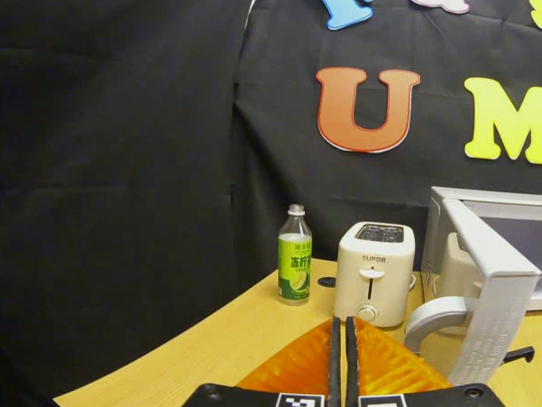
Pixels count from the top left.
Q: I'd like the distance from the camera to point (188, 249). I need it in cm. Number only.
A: 82.6
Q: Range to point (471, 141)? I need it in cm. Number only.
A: 64.5
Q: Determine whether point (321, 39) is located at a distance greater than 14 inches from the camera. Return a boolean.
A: True
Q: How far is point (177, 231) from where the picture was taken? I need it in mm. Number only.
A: 798
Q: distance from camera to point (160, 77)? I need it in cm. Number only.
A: 68.2
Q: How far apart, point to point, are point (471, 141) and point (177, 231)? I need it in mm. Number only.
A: 885
